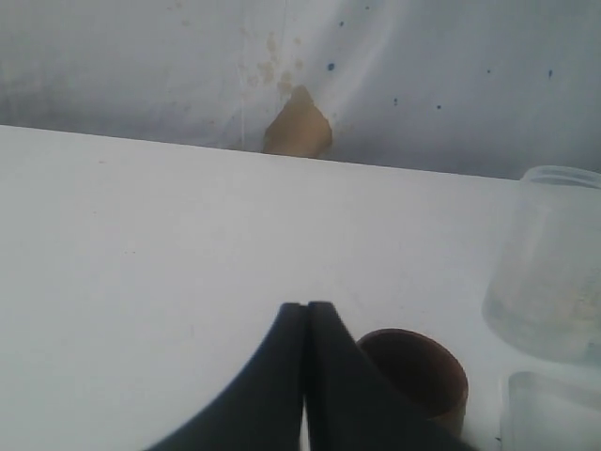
**Question:** For this image, is the camera closer to the spot at x=377, y=87 or not, when compared with the brown-gold cup near x=418, y=371?
**Answer:** no

**Question:** Which would the camera see as farther away: the spot at x=256, y=364 or the spot at x=222, y=156?
**Answer:** the spot at x=222, y=156

**Question:** At what distance from the camera does the spot at x=71, y=175 appear?
**Answer:** 59.5 centimeters

**Question:** What distance is the spot at x=183, y=266 from the camera at?
**Answer:** 44.9 centimeters

**Question:** Depth-wise, which is further back, the spot at x=58, y=310 or the spot at x=380, y=151?
**Answer:** the spot at x=380, y=151

**Question:** how far the spot at x=71, y=175 from the brown-gold cup near x=418, y=371
**Answer:** 49.7 centimeters

**Question:** In three-dimensional space, how far apart are the spot at x=377, y=87 and the spot at x=256, y=364?
**Answer:** 68.2 centimeters

**Question:** Estimate the real-world distance between the spot at x=58, y=310 and the spot at x=222, y=156.
**Answer:** 37.7 centimeters

